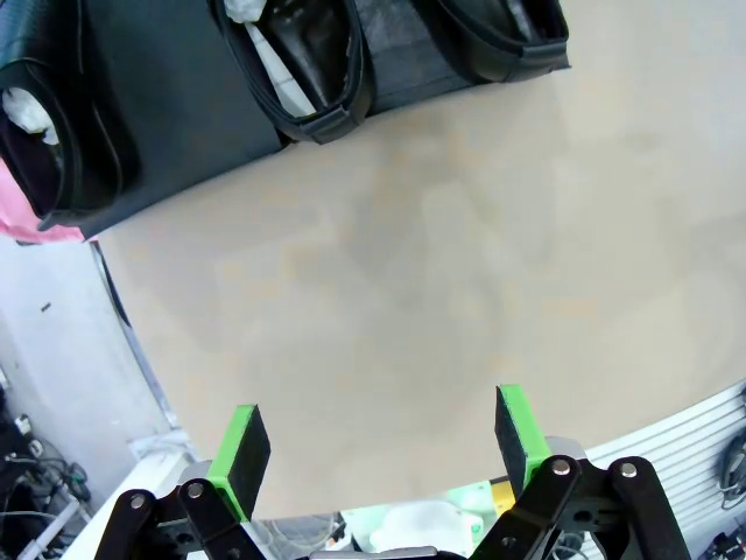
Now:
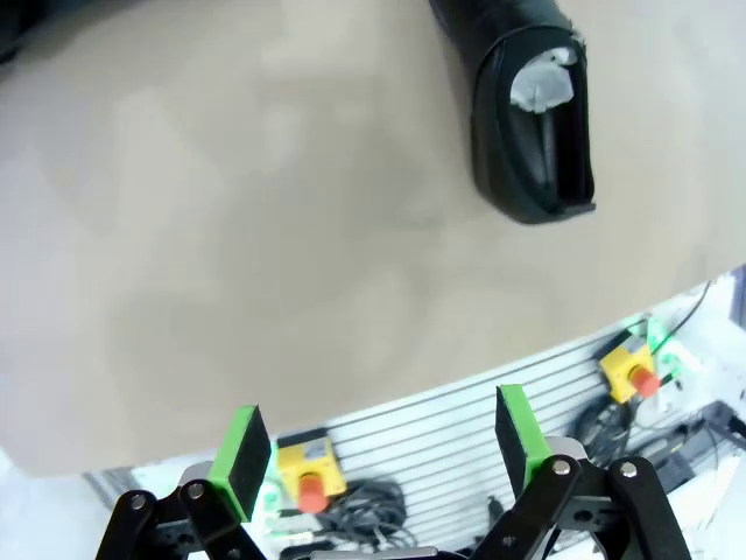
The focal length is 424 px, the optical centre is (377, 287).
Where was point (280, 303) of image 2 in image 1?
[553, 362]
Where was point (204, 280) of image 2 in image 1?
[496, 345]
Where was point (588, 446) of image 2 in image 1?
[731, 473]
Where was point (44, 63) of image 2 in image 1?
[340, 144]
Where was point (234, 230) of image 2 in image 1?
[527, 304]
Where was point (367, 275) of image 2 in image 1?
[618, 337]
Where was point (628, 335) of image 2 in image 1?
out of view
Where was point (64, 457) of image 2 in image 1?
[306, 501]
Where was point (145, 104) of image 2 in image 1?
[454, 195]
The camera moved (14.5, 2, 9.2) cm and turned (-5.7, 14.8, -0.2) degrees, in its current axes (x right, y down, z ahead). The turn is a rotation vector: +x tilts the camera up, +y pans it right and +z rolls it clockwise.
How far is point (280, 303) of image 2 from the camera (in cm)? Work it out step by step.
Same point in image 1: (553, 362)
Lens distortion: too large to triangulate
Estimated depth ≈ 33.0 cm
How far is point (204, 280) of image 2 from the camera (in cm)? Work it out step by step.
Same point in image 1: (496, 345)
Lens distortion: too large to triangulate
Estimated depth ≈ 31.3 cm
